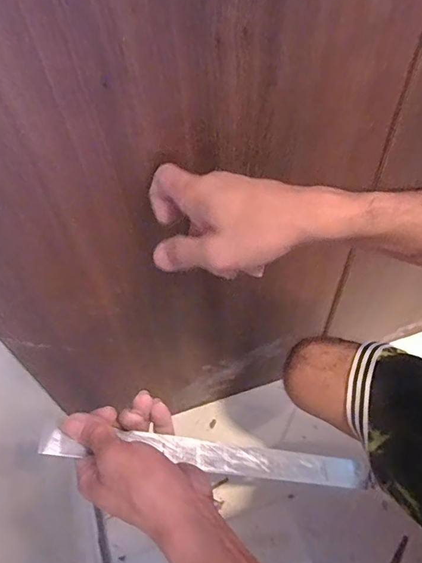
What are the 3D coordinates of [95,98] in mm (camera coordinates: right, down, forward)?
(-83, -131, 326)

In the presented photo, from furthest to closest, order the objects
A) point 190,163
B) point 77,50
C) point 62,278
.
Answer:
point 62,278 > point 190,163 > point 77,50

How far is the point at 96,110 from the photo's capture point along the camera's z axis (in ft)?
1.10

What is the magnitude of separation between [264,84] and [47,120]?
0.555ft

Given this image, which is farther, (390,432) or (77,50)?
(390,432)

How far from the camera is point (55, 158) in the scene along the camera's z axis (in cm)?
35.3

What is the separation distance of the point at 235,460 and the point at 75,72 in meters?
0.35

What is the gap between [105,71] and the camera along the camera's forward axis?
0.31 m

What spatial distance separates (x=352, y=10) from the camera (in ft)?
1.10

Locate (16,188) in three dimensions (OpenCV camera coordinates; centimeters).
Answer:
(-15.5, -7.4, 36.5)

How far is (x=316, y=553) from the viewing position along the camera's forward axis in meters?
0.75

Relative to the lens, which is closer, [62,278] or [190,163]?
[190,163]

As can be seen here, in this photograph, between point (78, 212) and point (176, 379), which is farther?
point (176, 379)

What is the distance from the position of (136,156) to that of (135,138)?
0.02 metres

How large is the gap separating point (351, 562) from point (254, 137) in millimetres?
694

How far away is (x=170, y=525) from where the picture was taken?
31.6cm

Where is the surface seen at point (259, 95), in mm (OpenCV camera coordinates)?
(39, -151, 370)

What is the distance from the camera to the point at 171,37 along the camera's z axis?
0.31m

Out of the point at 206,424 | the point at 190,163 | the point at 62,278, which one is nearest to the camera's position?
the point at 190,163

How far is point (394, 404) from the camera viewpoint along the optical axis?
1.674ft

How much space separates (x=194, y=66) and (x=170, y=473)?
0.30m

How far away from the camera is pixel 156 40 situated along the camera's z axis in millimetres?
307

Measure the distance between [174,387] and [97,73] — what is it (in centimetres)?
56.9
